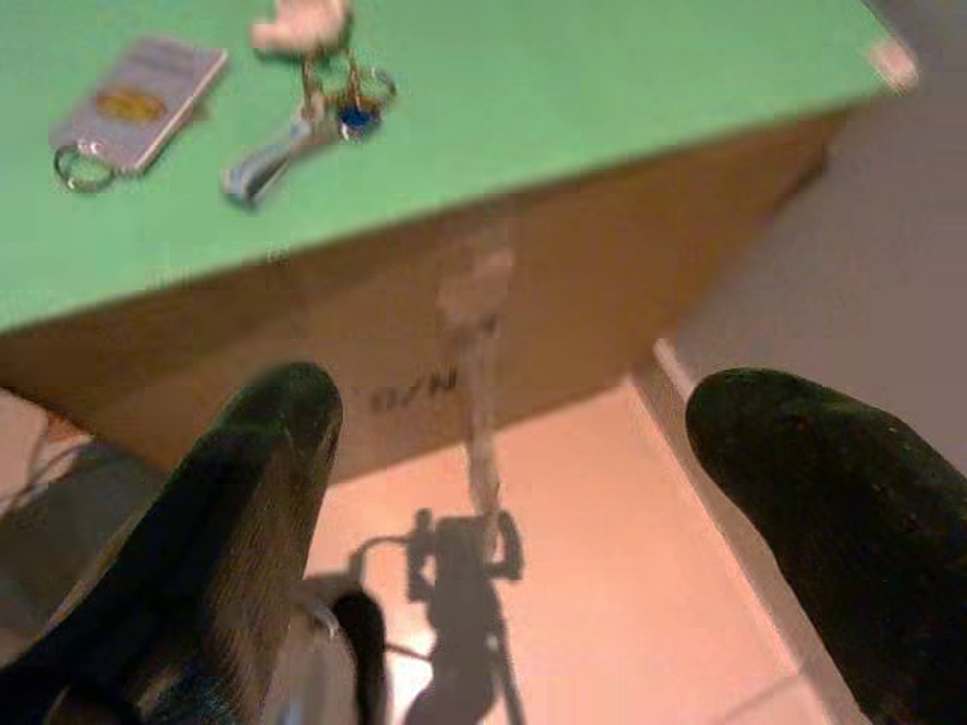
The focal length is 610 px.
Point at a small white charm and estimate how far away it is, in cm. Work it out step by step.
Position in the image: (301, 24)
Edge pixels: (251, 27), (345, 27)
Size in the image = 345 - 251 = 94 px
Real size ≈ 4.2 cm
Distance from the camera = focal length * real size / size in the image = 610 * 4.2 / 94 = 27.3 cm
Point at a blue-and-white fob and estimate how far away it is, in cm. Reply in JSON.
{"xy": [295, 142], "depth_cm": 25.8}
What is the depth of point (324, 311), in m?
0.31
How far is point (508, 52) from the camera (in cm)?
28.9
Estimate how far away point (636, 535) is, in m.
0.71
